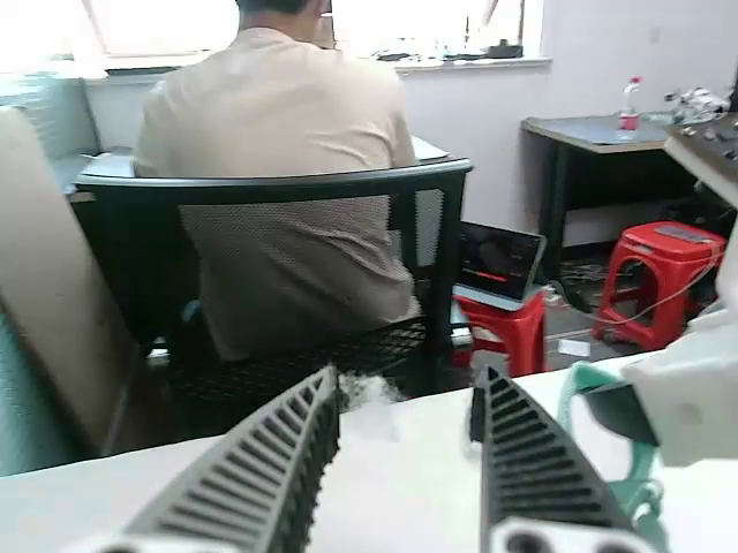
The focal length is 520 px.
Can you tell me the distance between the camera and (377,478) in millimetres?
413

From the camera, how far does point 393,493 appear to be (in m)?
0.403

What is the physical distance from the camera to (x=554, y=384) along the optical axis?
504 millimetres

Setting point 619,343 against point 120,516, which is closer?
point 120,516

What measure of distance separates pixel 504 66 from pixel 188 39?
1.313 meters

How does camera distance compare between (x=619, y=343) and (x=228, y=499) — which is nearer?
(x=228, y=499)

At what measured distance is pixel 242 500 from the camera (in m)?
0.088

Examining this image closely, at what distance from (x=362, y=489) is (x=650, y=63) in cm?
267.5

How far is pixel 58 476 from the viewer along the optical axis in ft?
1.373

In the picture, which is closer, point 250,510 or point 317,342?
point 250,510

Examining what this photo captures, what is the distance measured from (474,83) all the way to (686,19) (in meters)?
1.032

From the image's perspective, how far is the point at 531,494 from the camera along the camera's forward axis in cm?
8.1

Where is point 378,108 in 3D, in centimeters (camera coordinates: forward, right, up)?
(68.1, 2.8, 20.9)

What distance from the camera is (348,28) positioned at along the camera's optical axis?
2159 mm

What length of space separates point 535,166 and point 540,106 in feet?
0.925

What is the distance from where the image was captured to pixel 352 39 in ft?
7.168

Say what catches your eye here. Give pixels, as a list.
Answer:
- stool [664, 259]

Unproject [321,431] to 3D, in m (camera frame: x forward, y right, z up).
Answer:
(0.110, -0.008, -0.034)
